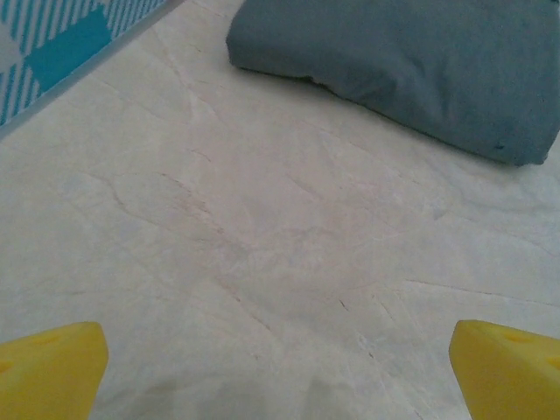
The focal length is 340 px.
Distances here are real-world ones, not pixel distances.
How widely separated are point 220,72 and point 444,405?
24.9 centimetres

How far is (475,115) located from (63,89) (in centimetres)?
27.6

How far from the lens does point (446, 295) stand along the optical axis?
0.614ft

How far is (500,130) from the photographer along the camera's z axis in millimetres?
220

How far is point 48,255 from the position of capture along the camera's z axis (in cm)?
17.4

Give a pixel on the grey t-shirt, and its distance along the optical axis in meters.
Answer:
[411, 66], 0.223 meters

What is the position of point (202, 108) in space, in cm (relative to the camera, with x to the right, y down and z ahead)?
(-5.0, -7.1, 23.6)

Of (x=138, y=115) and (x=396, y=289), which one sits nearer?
(x=396, y=289)

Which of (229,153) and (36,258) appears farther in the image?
(229,153)

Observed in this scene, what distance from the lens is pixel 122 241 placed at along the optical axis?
7.18 inches

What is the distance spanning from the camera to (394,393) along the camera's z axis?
160 mm

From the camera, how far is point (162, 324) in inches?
6.44

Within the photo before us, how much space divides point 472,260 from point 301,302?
0.107 metres

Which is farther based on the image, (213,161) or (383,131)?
(383,131)

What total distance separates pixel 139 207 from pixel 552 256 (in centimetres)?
24.8

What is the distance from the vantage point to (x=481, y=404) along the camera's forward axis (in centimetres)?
8.2

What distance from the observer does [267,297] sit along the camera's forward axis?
0.577 ft

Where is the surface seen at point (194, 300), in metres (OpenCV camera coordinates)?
(-0.040, 0.045, 0.171)
